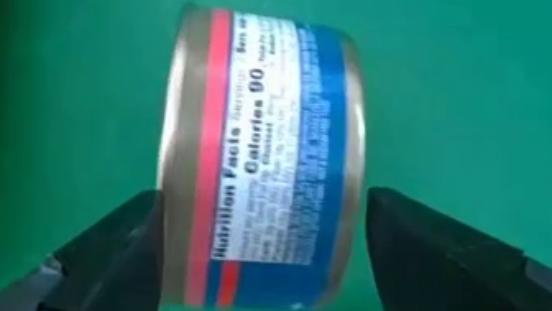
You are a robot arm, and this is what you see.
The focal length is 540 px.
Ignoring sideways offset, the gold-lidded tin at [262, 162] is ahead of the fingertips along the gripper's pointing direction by 0.5 inches.
